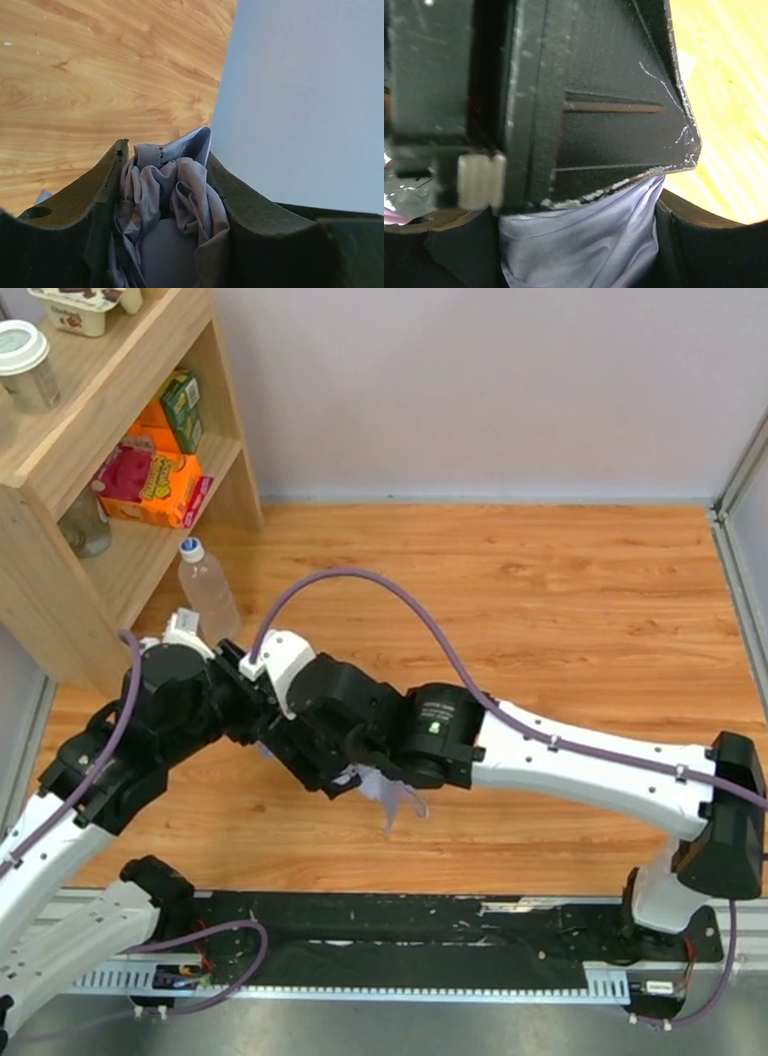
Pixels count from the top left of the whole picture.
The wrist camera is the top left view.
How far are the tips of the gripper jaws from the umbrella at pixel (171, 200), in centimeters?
about 5.0 cm
